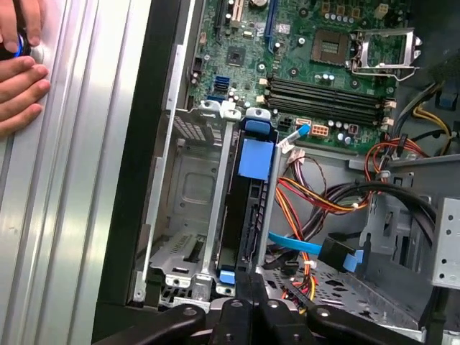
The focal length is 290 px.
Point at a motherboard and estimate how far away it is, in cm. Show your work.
Position in the image: (277, 55)
Edges: (196, 51), (396, 78)
Apparent span = sqrt((396 - 196)^2 + (78 - 51)^2) = 202 px
Physical span ≈ 24.3 cm
Distance from the camera = focal length * physical span / apparent span = 290 * 24.3 / 202 = 34.9 cm
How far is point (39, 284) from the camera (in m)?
0.35
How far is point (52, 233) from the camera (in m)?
0.35
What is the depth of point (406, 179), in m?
0.29
